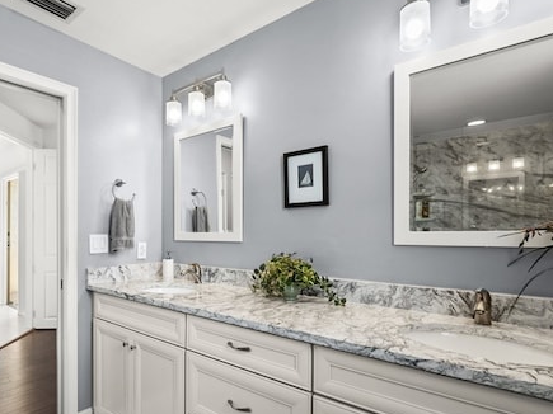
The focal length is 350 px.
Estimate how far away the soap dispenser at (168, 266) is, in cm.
238.5
